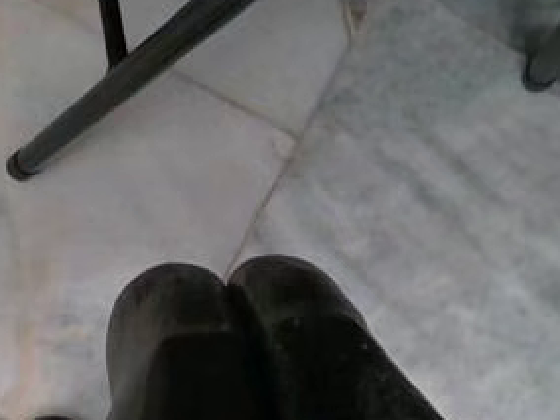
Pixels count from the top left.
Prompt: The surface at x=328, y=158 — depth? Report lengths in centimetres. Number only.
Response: 68.3

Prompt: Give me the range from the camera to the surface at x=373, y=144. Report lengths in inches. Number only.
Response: 27.2

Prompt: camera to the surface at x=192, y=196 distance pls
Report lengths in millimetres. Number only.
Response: 659

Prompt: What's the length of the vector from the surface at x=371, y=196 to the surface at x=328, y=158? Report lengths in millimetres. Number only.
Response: 47

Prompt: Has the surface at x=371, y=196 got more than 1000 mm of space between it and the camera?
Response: no

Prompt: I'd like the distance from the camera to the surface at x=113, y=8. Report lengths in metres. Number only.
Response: 0.502

